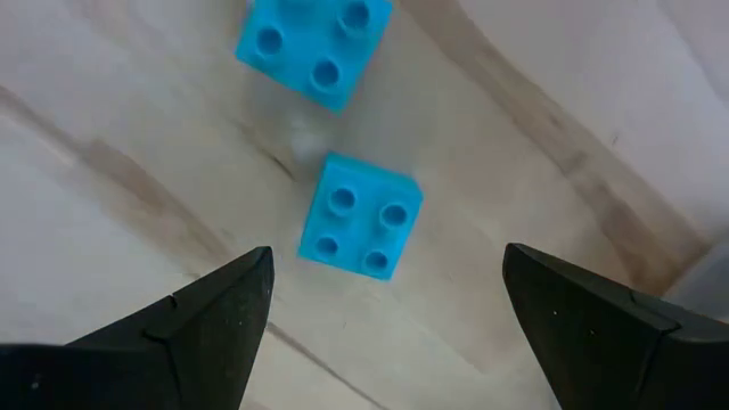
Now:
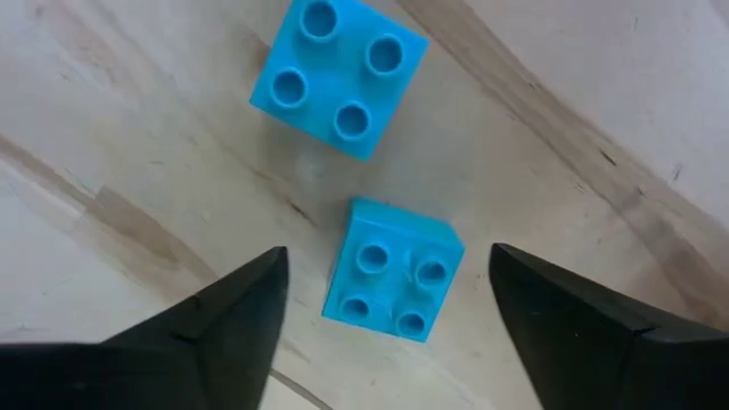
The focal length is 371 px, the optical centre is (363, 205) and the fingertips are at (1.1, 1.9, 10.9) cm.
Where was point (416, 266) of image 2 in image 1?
[380, 208]
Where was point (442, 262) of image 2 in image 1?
[404, 205]
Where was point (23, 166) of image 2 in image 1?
[19, 115]
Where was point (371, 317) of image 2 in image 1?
[340, 255]
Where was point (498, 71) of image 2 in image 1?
[457, 34]
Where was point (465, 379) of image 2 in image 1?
[426, 318]
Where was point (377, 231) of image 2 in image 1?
[347, 178]
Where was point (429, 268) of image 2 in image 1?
[393, 210]
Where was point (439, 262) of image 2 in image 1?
[401, 205]
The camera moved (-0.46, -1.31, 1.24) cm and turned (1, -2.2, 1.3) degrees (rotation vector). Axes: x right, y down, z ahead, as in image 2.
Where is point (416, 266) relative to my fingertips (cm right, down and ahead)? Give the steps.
Match in image 1: (380, 208)
Lens distortion: small
Without the rotation = (380, 208) rotated by (-1, 2.2, -1.3) degrees = (394, 214)
Parallax in y = 214 - 266 = -52 px
Pixels from centre = 214 - 205 = 9 px
Depth = (focal length * move down - pixels from centre * move ahead) / parallax = (371 * (-1.31) - 9 * 1.24) / (-52) = (-486.01 - 11.16) / (-52) = -497.17 / (-52) = 9.6 cm
Right of the camera = (x - centre x) * depth / focal length = (416 - 363) * 9.6 / 371 = 1.4 cm
Down from the camera = (y - centre y) * depth / focal length = (266 - 205) * 9.6 / 371 = 1.6 cm
From the fingertips = (right, down, depth) - fingertips = (1.4, 1.6, 9.6) - (1.1, 1.9, 10.9) = (0.3, -0.3, -1.3) cm
Would closing now pinch that exact spot? yes
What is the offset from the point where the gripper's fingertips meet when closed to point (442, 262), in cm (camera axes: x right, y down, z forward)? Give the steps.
Match in image 1: (404, 205)
Lens distortion: small
Without the rotation = (404, 205) rotated by (-1, 2.2, -1.3) degrees = (419, 210)
Parallax in y = 210 - 262 = -52 px
Pixels from centre = 210 - 205 = 5 px
Depth = (focal length * move down - pixels from centre * move ahead) / parallax = (371 * (-1.31) - 5 * 1.24) / (-52) = (-486.01 - 6.2) / (-52) = -492.21 / (-52) = 9.5 cm
Right of the camera = (x - centre x) * depth / focal length = (442 - 363) * 9.5 / 371 = 2.0 cm
Down from the camera = (y - centre y) * depth / focal length = (262 - 205) * 9.5 / 371 = 1.5 cm
From the fingertips = (right, down, depth) - fingertips = (2.0, 1.5, 9.5) - (1.1, 1.9, 10.9) = (0.9, -0.4, -1.4) cm
Would closing now pinch that exact spot? yes
